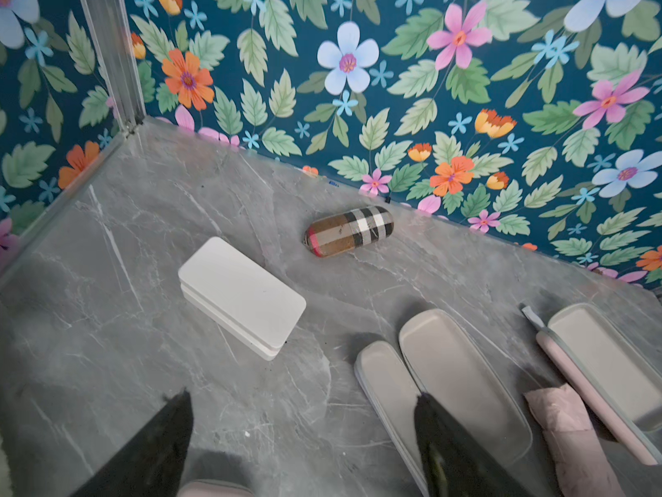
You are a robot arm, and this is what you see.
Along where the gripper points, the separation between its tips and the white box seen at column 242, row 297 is 19 cm.
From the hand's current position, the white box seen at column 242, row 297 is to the left.
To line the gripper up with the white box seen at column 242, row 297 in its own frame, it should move 7 cm to the left and 10 cm down.
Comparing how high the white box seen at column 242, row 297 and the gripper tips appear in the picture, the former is higher.
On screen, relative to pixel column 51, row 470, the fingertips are higher.
